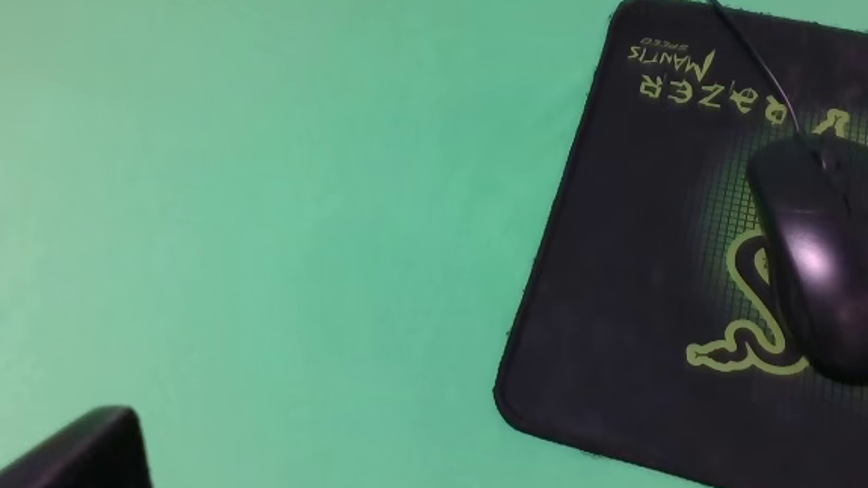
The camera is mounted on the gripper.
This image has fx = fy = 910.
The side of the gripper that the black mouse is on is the right.
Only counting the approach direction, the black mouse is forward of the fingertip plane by 24.6 cm.
